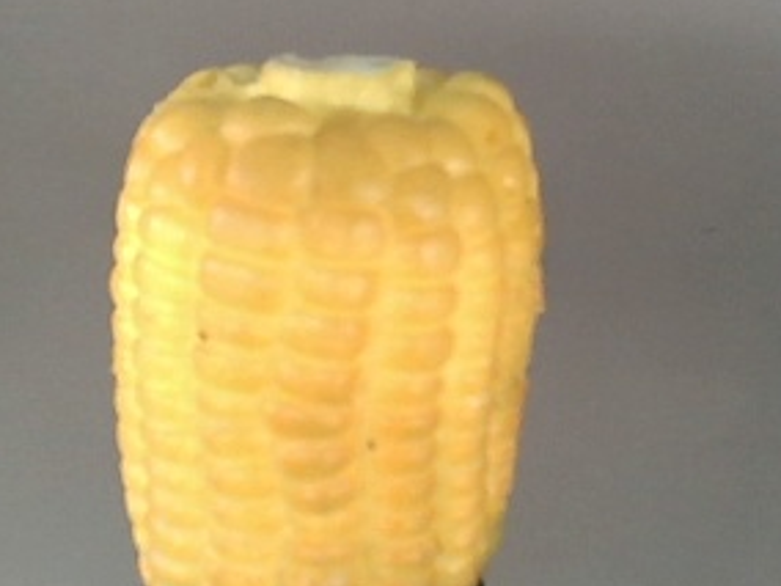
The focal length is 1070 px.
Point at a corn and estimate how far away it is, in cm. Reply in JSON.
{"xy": [328, 257], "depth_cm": 10.6}
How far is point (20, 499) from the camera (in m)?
0.569
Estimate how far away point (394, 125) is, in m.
0.114
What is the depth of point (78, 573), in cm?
58.5
